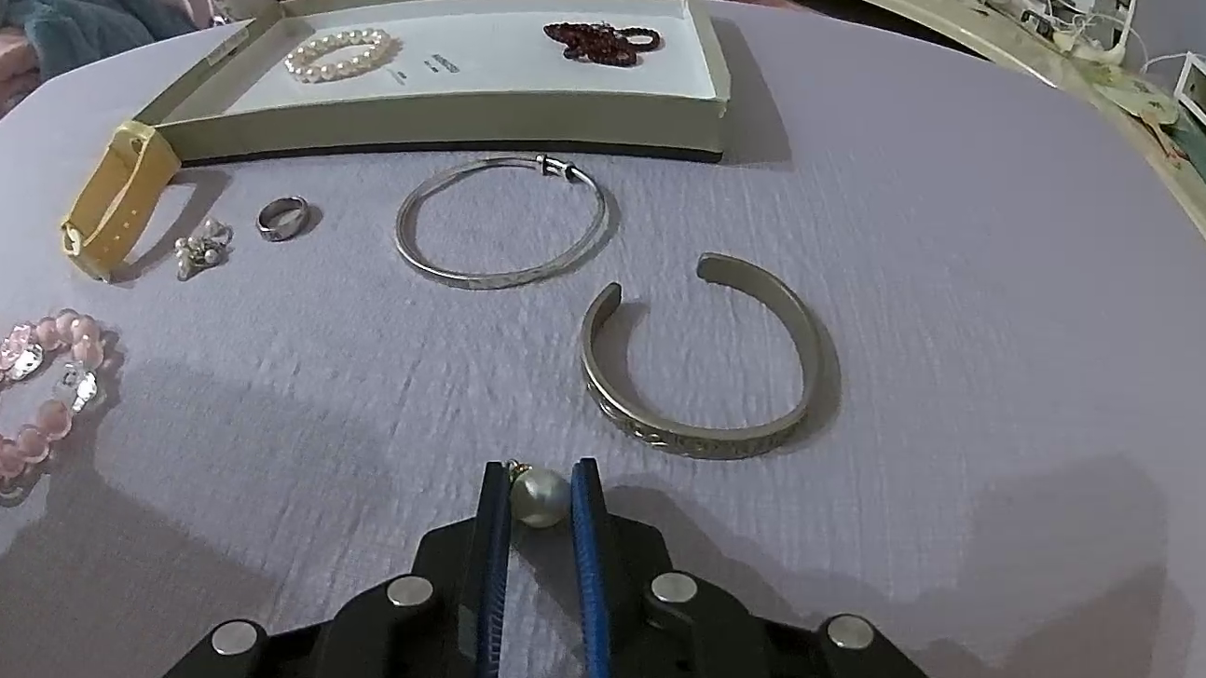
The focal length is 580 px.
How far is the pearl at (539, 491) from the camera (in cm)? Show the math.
True size ~ 1.4 cm
Opposite edges: (539, 467), (539, 529)
Size in the image = 529 - 467 = 62 px
Depth = focal length * true size / size in the image = 580 * 1.4 / 62 = 13.1 cm
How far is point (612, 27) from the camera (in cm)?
30.1
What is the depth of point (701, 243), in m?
0.19
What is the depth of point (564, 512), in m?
0.13
